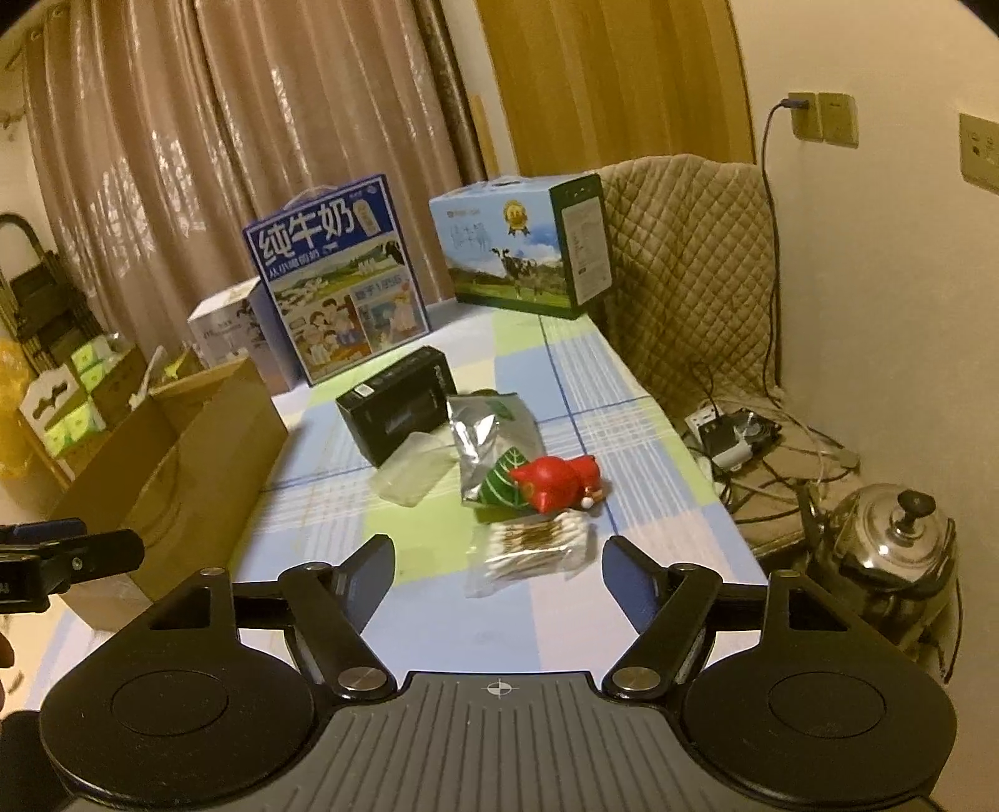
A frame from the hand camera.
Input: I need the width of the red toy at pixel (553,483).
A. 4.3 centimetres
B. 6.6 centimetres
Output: A
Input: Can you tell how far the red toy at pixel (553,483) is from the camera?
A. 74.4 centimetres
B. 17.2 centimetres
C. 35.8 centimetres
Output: C
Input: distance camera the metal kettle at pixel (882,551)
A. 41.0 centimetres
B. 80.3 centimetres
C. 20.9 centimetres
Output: A
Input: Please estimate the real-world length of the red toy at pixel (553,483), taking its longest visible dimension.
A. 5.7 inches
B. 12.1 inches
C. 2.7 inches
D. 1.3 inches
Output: C
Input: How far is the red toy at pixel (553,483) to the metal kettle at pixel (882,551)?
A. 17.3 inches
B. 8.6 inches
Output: A
